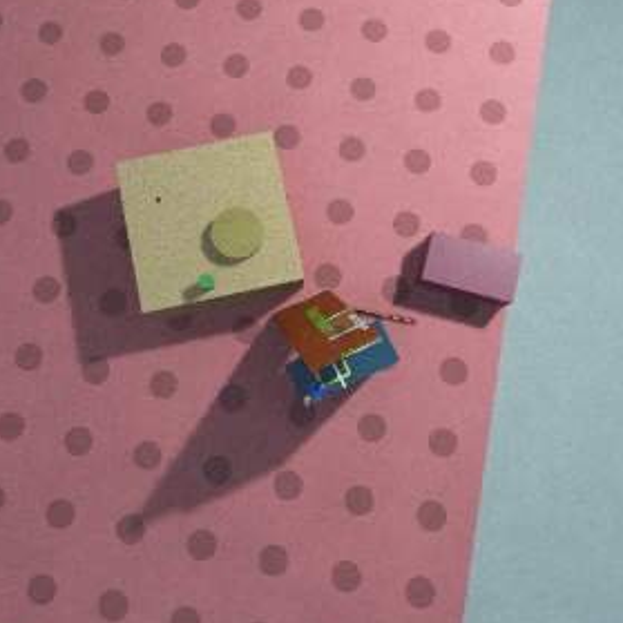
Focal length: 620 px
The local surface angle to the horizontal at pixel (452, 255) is 0 deg.
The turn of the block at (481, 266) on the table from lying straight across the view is 15 deg.
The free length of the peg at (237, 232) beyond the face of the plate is 0.7 cm.
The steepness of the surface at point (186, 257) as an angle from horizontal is 0 deg.
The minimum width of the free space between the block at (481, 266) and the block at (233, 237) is 9.4 cm.
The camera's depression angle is 81 deg.
